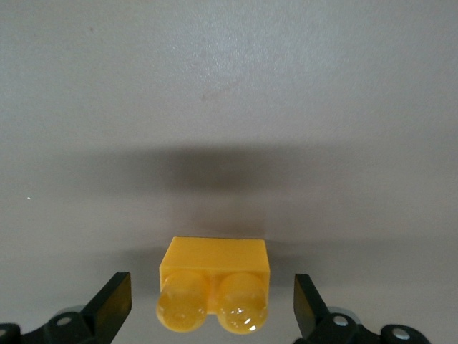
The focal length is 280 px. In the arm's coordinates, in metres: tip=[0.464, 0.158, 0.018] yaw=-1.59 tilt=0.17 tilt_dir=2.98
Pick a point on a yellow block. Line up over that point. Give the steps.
Yellow block: at (214, 285)
Where the gripper would land: (213, 280)
Error right in the image ~ 0.002 m
Error up in the image ~ 0.005 m
Image right, in the arm's axes = (cos(yaw), sin(yaw)) = (cos(-1.59), sin(-1.59)) = (-0.019, -1.000)
Image up, in the arm's axes = (-sin(yaw), cos(yaw)) = (1.000, -0.019)
Move = error right * image right + error up * image up = 0.002 * (-0.019, -1.000) + 0.005 * (1.000, -0.019) = (0.005, -0.002) m
Target = tip + move = (0.464, 0.158) + (0.005, -0.002) = (0.469, 0.156) m
Length of the move = sqrt(0.005**2 + (-0.002)**2) = 0.005 m
Lined up already (within 0.02 m)? 0.005 < 0.02, so yes
